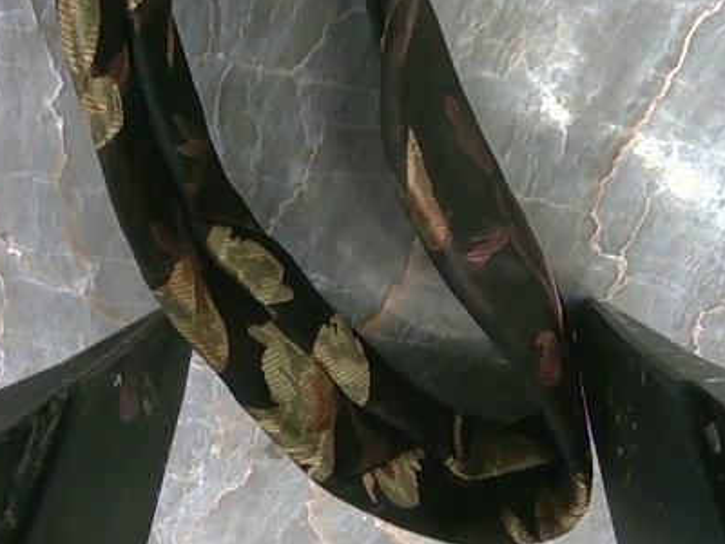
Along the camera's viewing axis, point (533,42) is 4.8 in out.
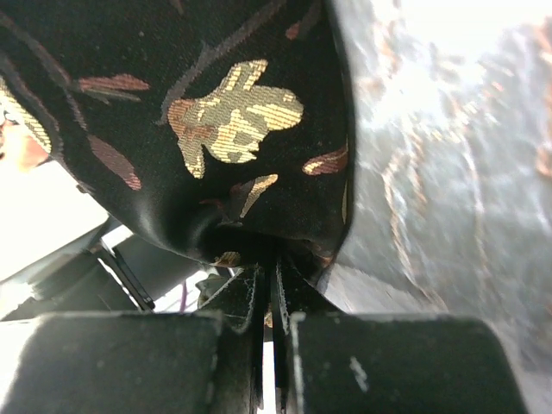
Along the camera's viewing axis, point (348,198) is 3.6 in out.
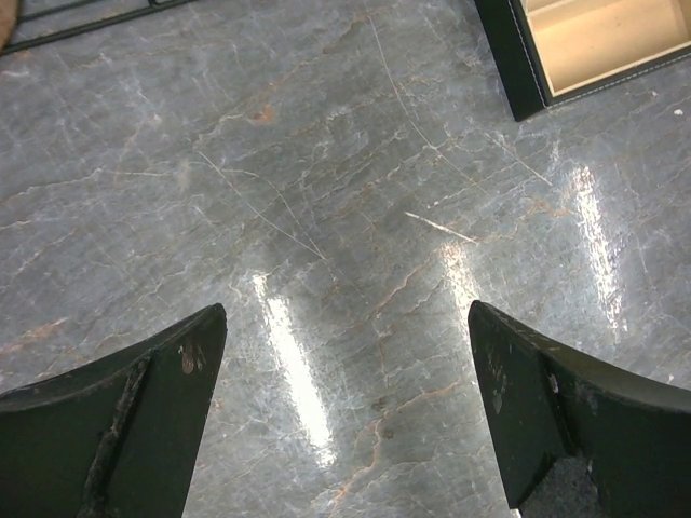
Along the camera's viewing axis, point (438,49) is 13.4 in out.
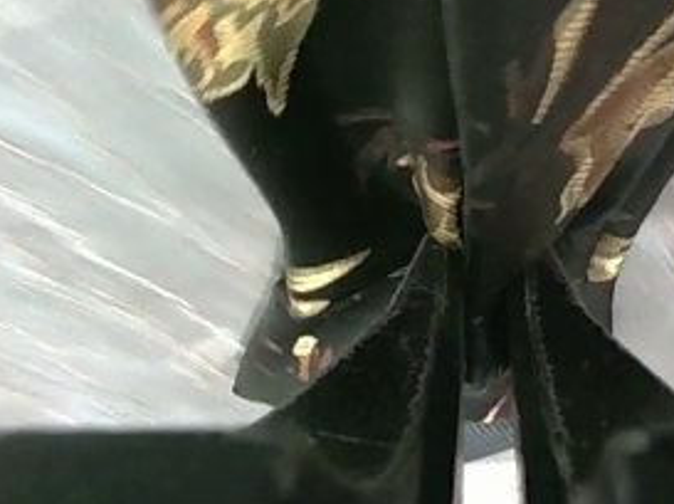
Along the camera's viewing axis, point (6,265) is 6.4 in out.
